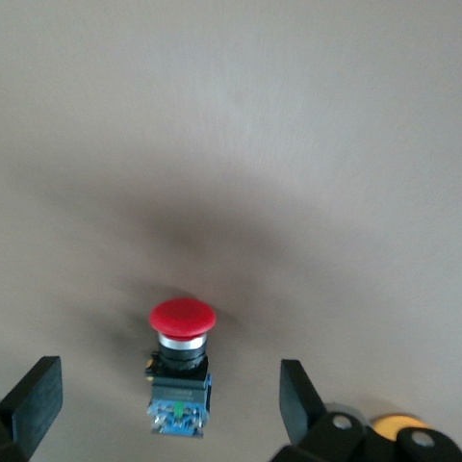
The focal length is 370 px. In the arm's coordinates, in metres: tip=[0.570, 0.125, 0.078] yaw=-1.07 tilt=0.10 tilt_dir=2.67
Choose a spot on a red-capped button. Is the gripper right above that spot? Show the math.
Red-capped button: pixel (182, 366)
Going straight down, the gripper lands at: (185, 325)
Offset right in the picture ≈ -0.002 m
Offset up in the picture ≈ -0.026 m
Picture right, in the arm's axes = (cos(yaw), sin(yaw)) = (cos(-1.07), sin(-1.07)) = (0.480, -0.877)
Picture up, in the arm's axes = (-sin(yaw), cos(yaw)) = (0.877, 0.480)
Move = offset right × picture right + offset up × picture up = -0.002 × (0.480, -0.877) + (-0.026) × (0.877, 0.480) = (-0.024, -0.011) m
Target = tip + move = (0.570, 0.125) + (-0.024, -0.011) = (0.546, 0.114) m
Length of the move = √((-0.024)² + (-0.011)²) = 0.026 m
Lined up (within 0.02 m)? 0.026 ≥ 0.02, so no
